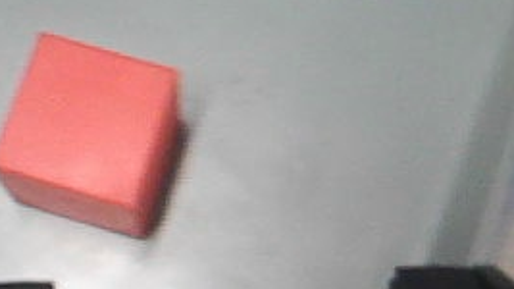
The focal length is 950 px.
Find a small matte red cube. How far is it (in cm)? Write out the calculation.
Pixel: (89, 131)
Opposite edges: (66, 214), (112, 53)
Size in the image = √((112 - 66)² + (214 - 53)²) = 167 px
Actual size ≈ 4.1 cm
Depth = focal length · actual size / size in the image = 950 · 4.1 / 167 = 23.3 cm
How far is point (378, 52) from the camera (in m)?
0.262
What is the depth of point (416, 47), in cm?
26.3
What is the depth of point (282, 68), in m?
0.261
